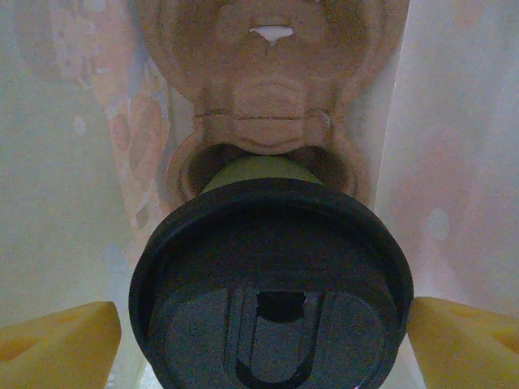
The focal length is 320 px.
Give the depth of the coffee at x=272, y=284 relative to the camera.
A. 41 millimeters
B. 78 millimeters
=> B
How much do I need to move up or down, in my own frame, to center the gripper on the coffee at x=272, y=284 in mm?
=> Up by 18 millimeters.
